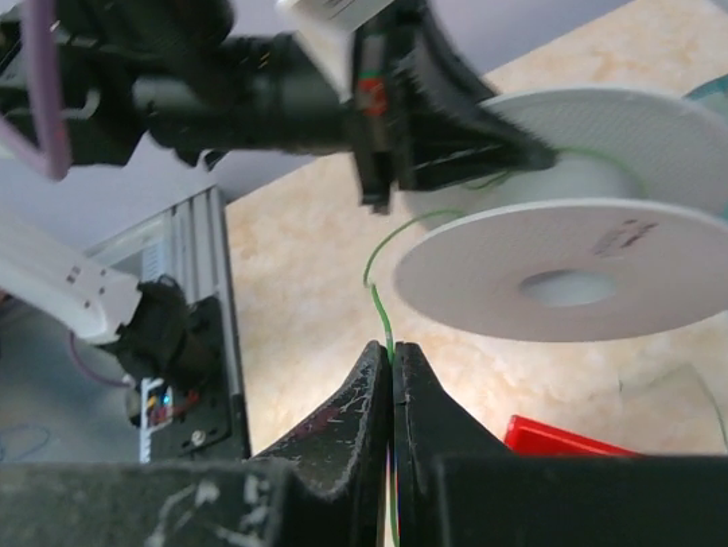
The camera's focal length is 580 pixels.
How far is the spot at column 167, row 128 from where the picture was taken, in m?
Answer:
0.288m
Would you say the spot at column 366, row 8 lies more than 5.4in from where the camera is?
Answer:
yep
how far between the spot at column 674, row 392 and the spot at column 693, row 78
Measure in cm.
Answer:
38.3cm
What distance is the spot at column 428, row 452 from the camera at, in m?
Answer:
0.078m
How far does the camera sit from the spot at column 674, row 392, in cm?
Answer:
47.4cm
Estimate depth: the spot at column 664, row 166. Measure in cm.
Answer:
30.7cm
